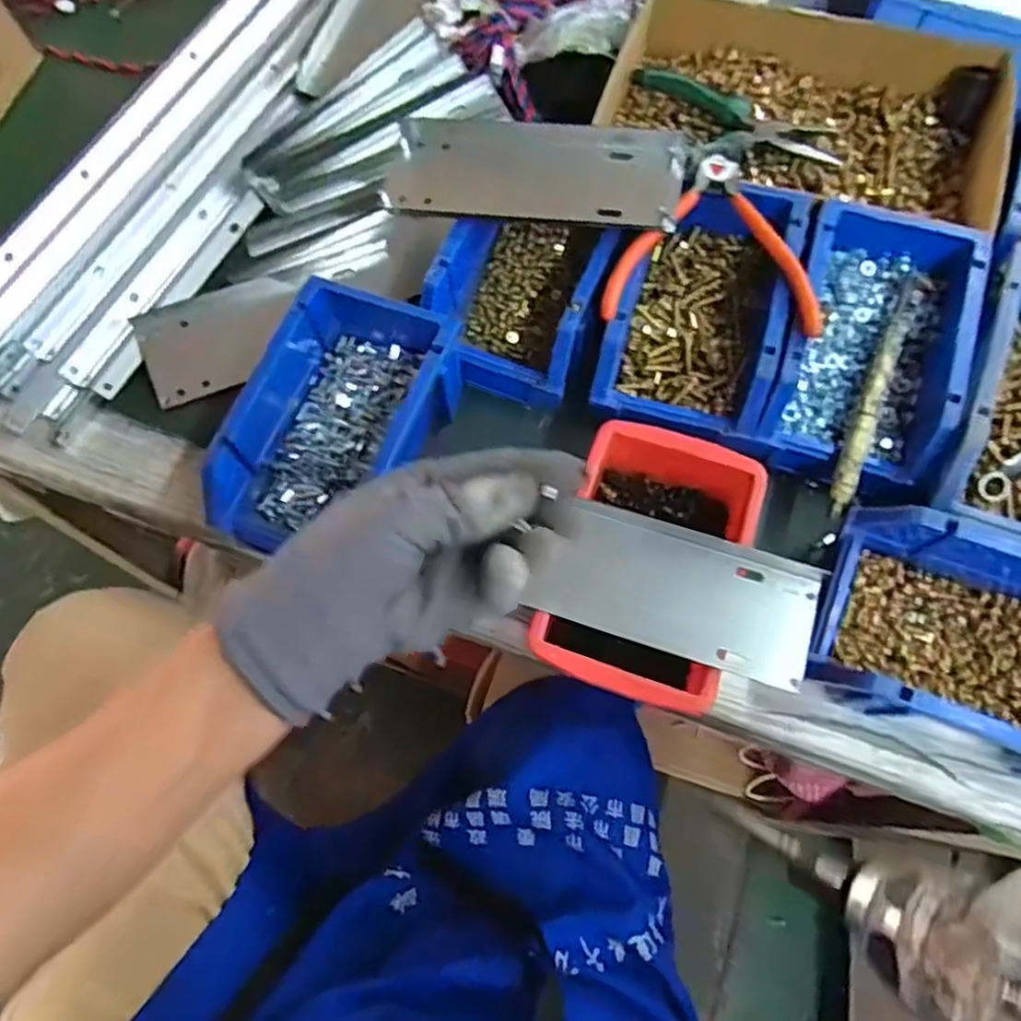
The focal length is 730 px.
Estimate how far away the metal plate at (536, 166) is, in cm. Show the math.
Edge pixels: (392, 162), (683, 180)
Physical size parallel to the image plane ~ 18.3 cm
Apparent size = sqrt((683 - 392)**2 + (180 - 162)**2) = 292 px
Distance = focal length * physical size / apparent size = 730 * 18.3 / 292 = 45.8 cm
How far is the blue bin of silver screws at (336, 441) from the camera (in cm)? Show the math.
Edge pixels: (405, 302), (256, 551)
Physical size parallel to the image plane ~ 17.4 cm
Apparent size = sqrt((405 - 256)**2 + (551 - 302)**2) = 290 px
Distance = focal length * physical size / apparent size = 730 * 17.4 / 290 = 43.8 cm
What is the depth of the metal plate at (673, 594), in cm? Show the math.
Edge pixels: (550, 550), (813, 633)
Physical size parallel to the image plane ~ 14.5 cm
Apparent size = sqrt((813 - 550)**2 + (633 - 550)**2) = 276 px
Distance = focal length * physical size / apparent size = 730 * 14.5 / 276 = 38.4 cm
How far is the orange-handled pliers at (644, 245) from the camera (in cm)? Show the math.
Edge pixels: (599, 305), (821, 307)
Physical size parallel to the image plane ~ 13.4 cm
Apparent size = sqrt((821 - 599)**2 + (307 - 305)**2) = 222 px
Distance = focal length * physical size / apparent size = 730 * 13.4 / 222 = 44.1 cm
